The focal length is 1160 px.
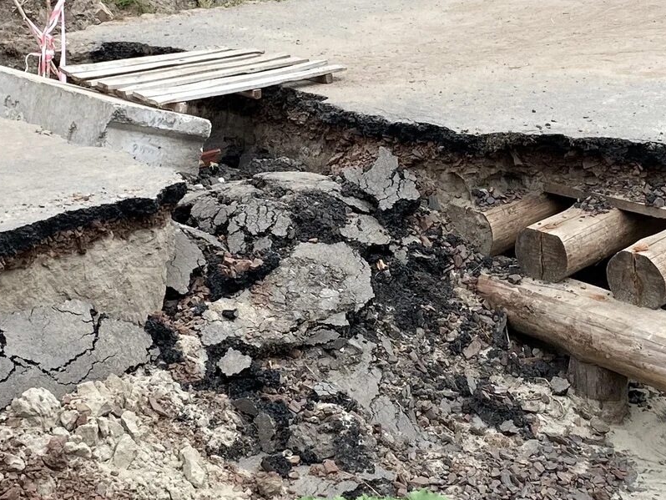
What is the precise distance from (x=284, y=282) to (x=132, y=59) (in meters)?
2.04

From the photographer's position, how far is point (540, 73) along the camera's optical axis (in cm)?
547

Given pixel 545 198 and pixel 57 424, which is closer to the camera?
pixel 57 424

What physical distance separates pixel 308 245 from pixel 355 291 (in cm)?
25

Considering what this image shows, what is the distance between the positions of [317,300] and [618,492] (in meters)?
1.19

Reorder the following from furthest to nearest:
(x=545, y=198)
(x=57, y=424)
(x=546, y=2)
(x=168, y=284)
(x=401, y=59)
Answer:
(x=546, y=2), (x=401, y=59), (x=545, y=198), (x=168, y=284), (x=57, y=424)

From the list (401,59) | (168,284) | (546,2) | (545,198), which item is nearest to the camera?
(168,284)

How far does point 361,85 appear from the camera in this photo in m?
5.32

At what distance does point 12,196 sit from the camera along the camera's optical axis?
3.72 meters

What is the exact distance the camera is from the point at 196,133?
452 centimetres

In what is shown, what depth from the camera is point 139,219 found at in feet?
12.4

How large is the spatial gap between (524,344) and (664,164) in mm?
862

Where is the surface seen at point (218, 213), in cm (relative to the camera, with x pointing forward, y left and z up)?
(435, 43, 14)

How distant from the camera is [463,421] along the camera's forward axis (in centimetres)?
397

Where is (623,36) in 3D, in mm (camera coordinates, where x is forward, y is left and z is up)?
(6201, -1567, 1150)

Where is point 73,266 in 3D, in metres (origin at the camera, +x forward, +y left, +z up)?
(3.63, 0.81, -0.05)

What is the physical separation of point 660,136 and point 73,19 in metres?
3.89

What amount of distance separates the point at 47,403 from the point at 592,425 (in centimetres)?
194

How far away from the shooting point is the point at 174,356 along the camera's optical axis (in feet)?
12.2

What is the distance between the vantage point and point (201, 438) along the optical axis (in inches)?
138

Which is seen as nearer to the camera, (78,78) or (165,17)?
(78,78)

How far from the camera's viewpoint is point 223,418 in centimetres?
361

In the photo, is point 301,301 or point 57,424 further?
point 301,301
